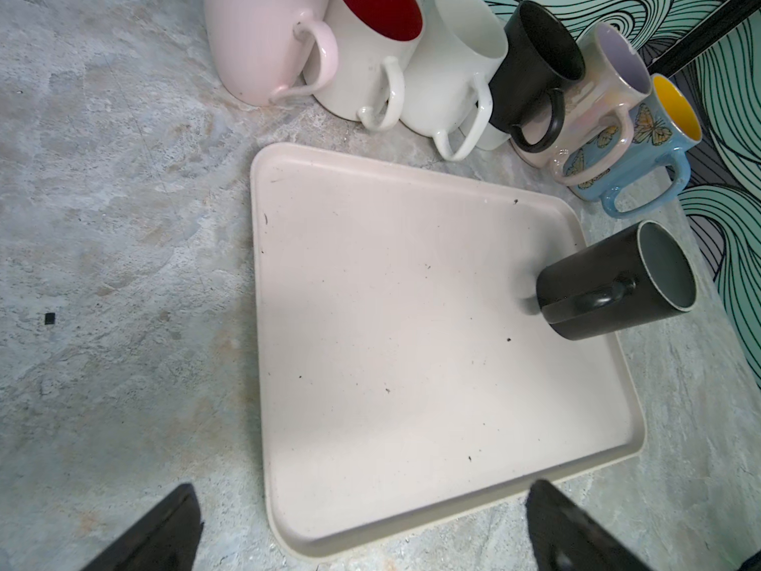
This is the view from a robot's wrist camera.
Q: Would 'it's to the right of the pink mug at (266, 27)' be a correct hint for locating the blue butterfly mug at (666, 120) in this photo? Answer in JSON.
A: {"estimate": "yes"}
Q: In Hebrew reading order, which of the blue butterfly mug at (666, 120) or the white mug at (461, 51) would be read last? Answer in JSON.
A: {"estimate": "the white mug"}
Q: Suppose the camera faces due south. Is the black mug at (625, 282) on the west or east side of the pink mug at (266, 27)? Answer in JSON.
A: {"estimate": "west"}
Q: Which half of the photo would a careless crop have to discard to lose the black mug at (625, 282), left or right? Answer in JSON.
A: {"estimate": "right"}
